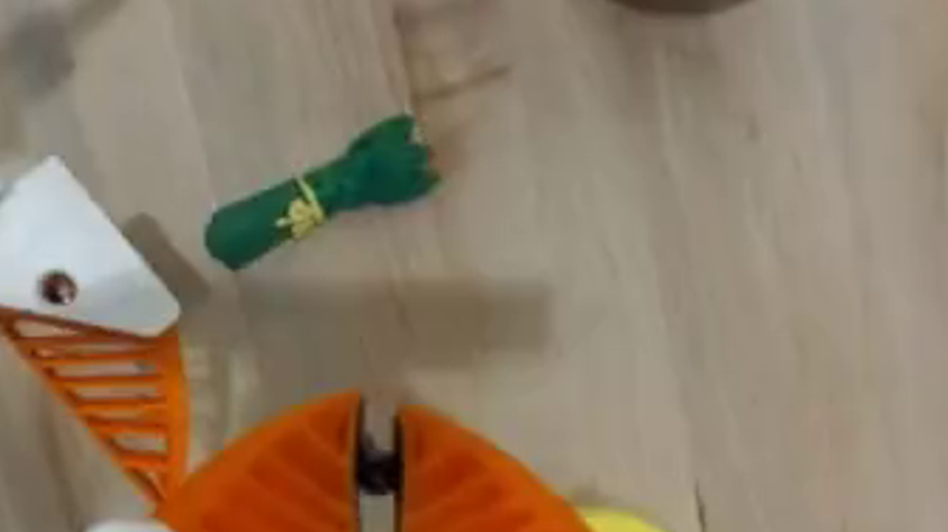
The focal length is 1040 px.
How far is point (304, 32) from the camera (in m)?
0.441
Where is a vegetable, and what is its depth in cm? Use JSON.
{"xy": [324, 188], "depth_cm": 42.9}
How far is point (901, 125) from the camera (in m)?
0.470
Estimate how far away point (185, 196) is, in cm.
44.1
